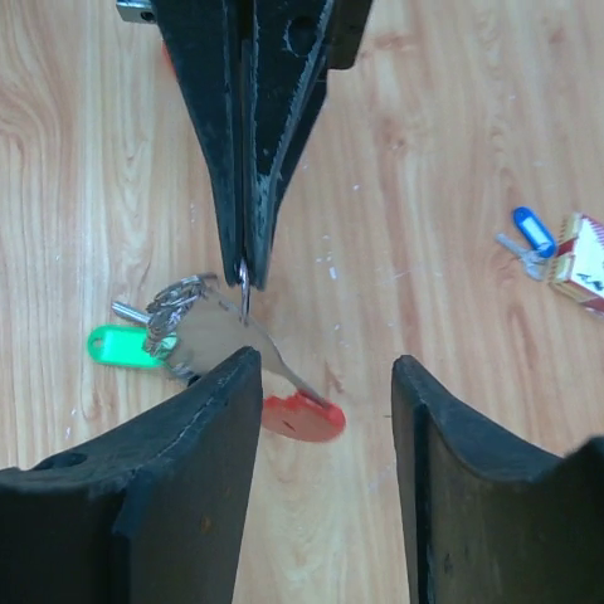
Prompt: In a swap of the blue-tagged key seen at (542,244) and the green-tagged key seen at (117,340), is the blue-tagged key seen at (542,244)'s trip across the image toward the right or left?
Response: Left.

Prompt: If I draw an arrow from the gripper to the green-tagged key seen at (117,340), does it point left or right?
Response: Left.

